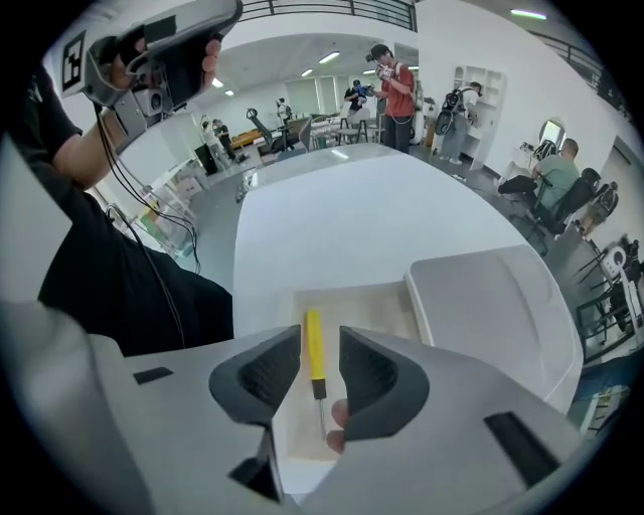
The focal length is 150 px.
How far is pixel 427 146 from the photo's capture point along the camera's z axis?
2340 millimetres

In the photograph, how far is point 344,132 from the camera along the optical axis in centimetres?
187.6

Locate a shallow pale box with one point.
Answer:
(372, 305)

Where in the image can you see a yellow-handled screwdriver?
(315, 353)

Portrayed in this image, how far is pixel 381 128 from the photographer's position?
2.021 meters
